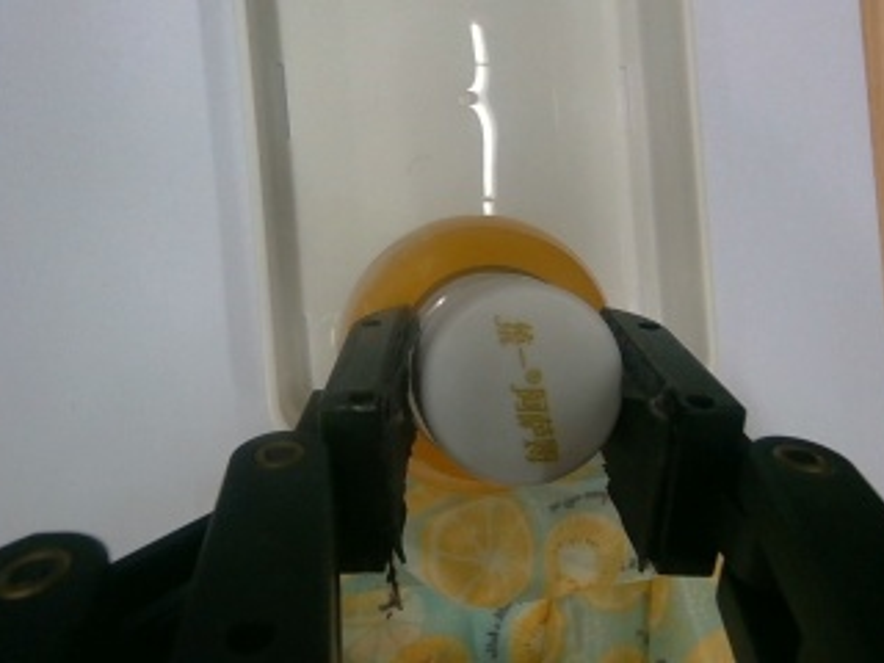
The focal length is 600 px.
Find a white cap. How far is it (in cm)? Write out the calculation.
Pixel: (520, 368)
Edges: (517, 274), (517, 482)
Apparent span = 482 - 274 = 208 px
Real span ≈ 3.1 cm
Distance = focal length × real span / apparent span = 600 × 3.1 / 208 = 8.9 cm
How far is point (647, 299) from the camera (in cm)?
31.4
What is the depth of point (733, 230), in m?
0.33
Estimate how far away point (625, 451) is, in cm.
9.0
